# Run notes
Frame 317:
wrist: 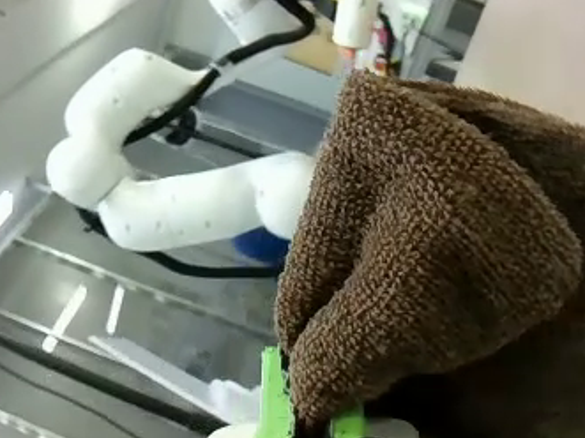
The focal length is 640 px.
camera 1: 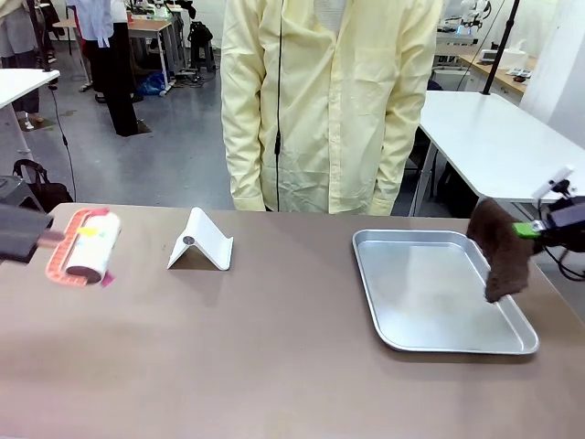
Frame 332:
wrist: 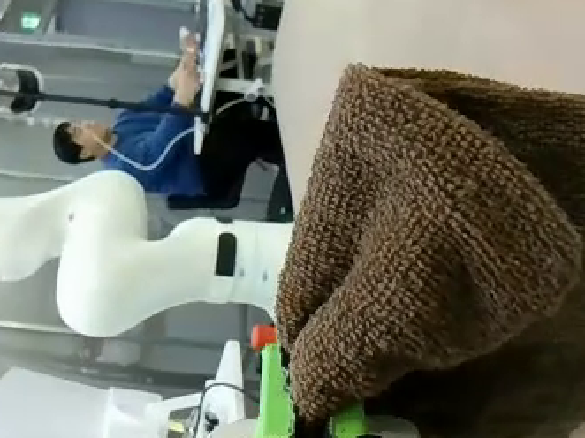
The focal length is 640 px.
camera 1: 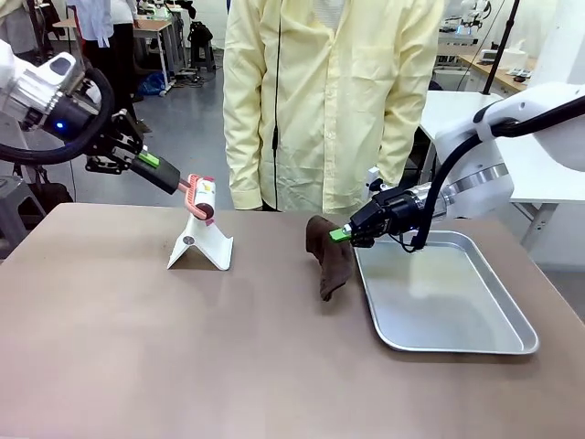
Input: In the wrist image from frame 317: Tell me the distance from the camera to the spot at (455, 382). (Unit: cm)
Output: 13.0 cm or so.
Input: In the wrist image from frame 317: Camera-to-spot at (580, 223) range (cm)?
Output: 11.5 cm from the camera.
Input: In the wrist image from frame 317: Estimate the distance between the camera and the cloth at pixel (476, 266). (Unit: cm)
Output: That's 10.1 cm.
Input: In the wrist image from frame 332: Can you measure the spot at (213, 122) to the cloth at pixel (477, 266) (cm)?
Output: About 235.4 cm, straight-line.
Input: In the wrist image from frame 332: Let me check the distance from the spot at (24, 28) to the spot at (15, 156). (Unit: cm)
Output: About 157.9 cm apart.
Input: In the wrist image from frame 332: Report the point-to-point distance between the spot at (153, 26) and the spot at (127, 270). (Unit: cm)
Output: ~500.6 cm
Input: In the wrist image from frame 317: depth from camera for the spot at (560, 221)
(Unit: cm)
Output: Roughly 10.0 cm.
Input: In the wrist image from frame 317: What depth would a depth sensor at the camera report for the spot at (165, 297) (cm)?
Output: It's roughly 385.6 cm from the lens.
